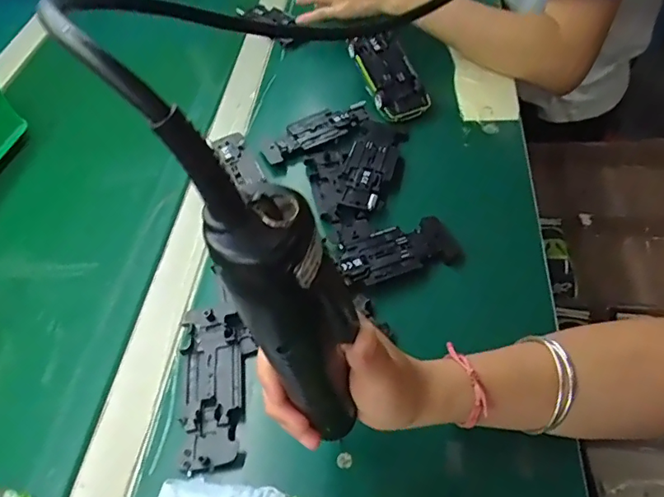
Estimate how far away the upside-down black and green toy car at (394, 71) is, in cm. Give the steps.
Edges: (369, 36), (411, 119)
Actual size ≈ 10.4 cm
Size in the image = sqrt((411 - 369)^2 + (119 - 36)^2) = 93 px
Focal length ≈ 520 px
Depth = focal length * actual size / size in the image = 520 * 10.4 / 93 = 58.2 cm
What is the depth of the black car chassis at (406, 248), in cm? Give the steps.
Edges: (338, 268), (452, 236)
Actual size ≈ 10.2 cm
Size in the image = sqrt((452 - 338)^2 + (268 - 236)^2) = 118 px
Depth = focal length * actual size / size in the image = 520 * 10.2 / 118 = 44.9 cm
